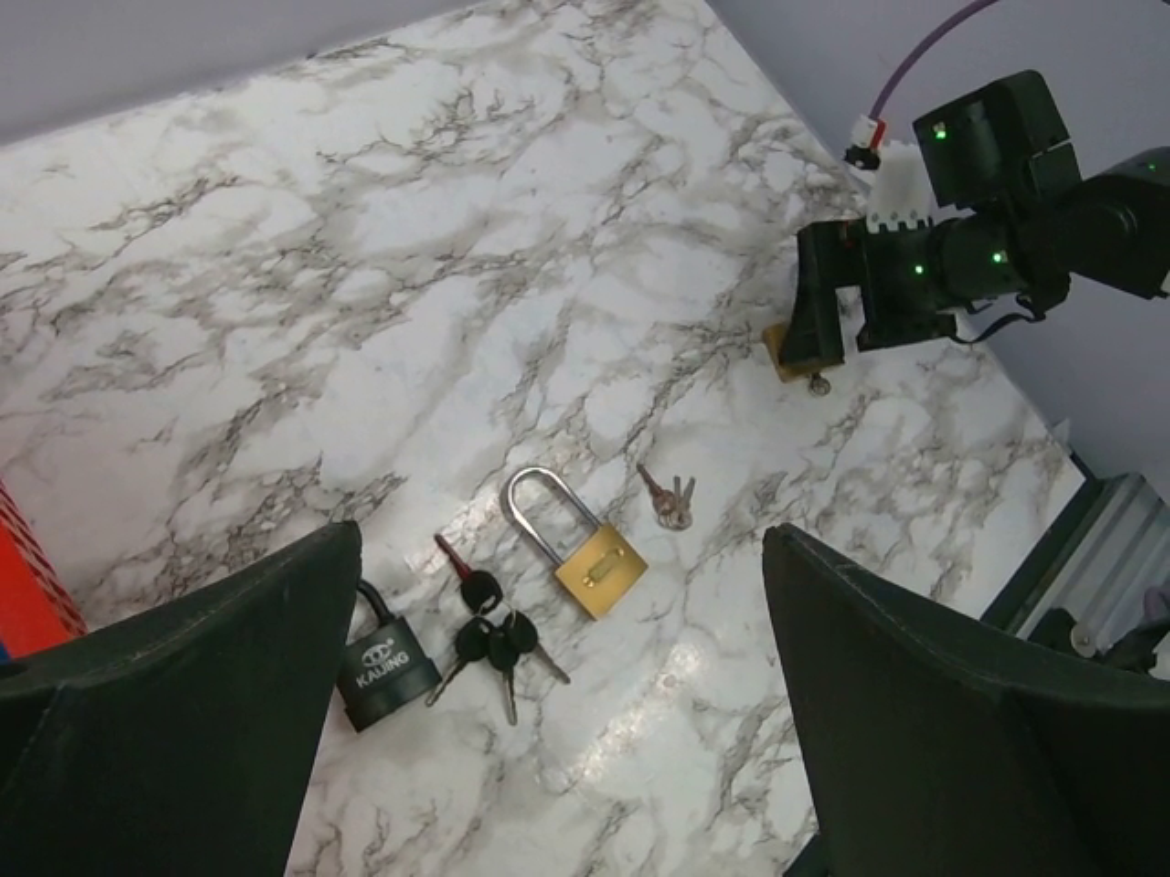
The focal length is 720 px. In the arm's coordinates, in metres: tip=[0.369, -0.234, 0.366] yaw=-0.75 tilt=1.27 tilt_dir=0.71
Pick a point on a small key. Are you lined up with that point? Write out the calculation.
Small key: pixel (518, 625)
Where the gripper would land if lowered straight down: (402, 663)
Gap right in the image ≈ 0.075 m
Gap up in the image ≈ 0.027 m
Image right, in the arm's axes = (cos(yaw), sin(yaw)) = (cos(-0.75), sin(-0.75)) = (0.732, -0.682)
Image up, in the arm's axes = (-sin(yaw), cos(yaw)) = (0.682, 0.732)
Move = gap right × image right + gap up × image up = 0.075 × (0.732, -0.682) + 0.027 × (0.682, 0.732) = (0.073, -0.031) m
New position = tip + move = (0.369, -0.234) + (0.073, -0.031) = (0.442, -0.265) m
Distance to move = √(0.073² + (-0.031)²) = 0.079 m
Lined up (within 0.02 m)? 0.079 ≥ 0.02, so no
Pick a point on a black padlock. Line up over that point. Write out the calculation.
Black padlock: pixel (388, 667)
Where the gripper would land if lowered straight down: (402, 663)
Gap right in the image ≈ -0.007 m
Gap up in the image ≈ -0.003 m
Image right, in the arm's axes = (cos(yaw), sin(yaw)) = (cos(-0.75), sin(-0.75)) = (0.732, -0.682)
Image up, in the arm's axes = (-sin(yaw), cos(yaw)) = (0.682, 0.732)
Move = gap right × image right + gap up × image up = -0.007 × (0.732, -0.682) + (-0.003) × (0.682, 0.732) = (-0.007, 0.003) m
New position = tip + move = (0.369, -0.234) + (-0.007, 0.003) = (0.362, -0.231) m
Distance to move = √((-0.007)² + 0.003²) = 0.008 m
Lined up before the move (within 0.02 m)? 0.008 < 0.02, so yes
